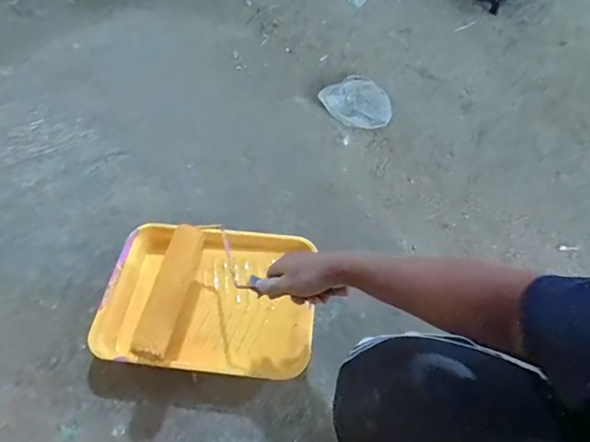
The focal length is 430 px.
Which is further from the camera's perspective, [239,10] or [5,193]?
[239,10]

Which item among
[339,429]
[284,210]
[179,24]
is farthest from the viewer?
[179,24]

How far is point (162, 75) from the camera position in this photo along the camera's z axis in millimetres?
1361

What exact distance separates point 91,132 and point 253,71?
531 millimetres

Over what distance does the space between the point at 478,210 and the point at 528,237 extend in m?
0.128

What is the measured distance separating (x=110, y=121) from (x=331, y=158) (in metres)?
0.629

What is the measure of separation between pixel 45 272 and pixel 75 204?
0.575 ft

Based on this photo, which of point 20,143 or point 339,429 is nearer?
point 339,429

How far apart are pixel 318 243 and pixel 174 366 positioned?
436 mm

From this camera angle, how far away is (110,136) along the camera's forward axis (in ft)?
3.840

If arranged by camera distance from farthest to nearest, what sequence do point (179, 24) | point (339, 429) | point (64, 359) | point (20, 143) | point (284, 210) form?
point (179, 24) > point (20, 143) > point (284, 210) > point (64, 359) > point (339, 429)

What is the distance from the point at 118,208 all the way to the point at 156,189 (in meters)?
0.106

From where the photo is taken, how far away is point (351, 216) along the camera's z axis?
1030 mm

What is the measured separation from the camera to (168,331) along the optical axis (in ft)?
2.327

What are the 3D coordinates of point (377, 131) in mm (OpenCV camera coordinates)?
(234, -252, 1227)

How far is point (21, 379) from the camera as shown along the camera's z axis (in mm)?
801

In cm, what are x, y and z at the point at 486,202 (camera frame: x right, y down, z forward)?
(47.7, -4.6, 108.1)

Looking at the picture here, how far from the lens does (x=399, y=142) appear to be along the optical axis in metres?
1.203

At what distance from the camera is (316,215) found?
3.389 feet

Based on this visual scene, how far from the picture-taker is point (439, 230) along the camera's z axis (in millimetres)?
1041

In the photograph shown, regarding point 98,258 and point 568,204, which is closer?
point 98,258

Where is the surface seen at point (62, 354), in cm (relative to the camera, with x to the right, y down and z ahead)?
(-44.1, 25.3, 82.1)

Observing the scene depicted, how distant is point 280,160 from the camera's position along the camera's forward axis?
3.637 feet
